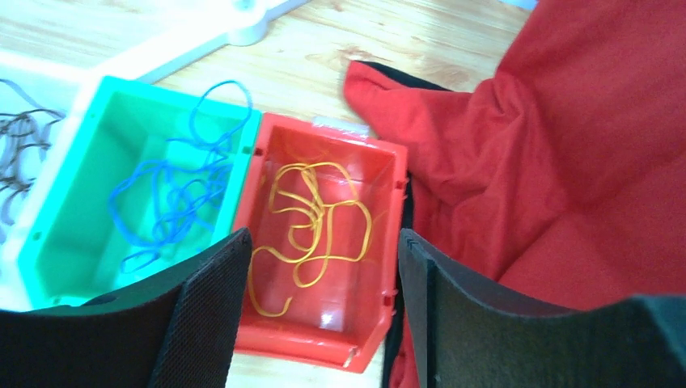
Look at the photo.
Relative to the camera, the spot at (x=112, y=133) sits at a depth of 268 millimeters.
A string stretched from the spot at (x=264, y=246) to the spot at (x=654, y=123) would measure 285 millimeters.
In terms of distance to the camera, between the spot at (x=183, y=283) and the spot at (x=142, y=45) the larger belongs to the spot at (x=142, y=45).
The spot at (x=142, y=45) lies at a distance from the spot at (x=112, y=133) of about 118 millimeters.
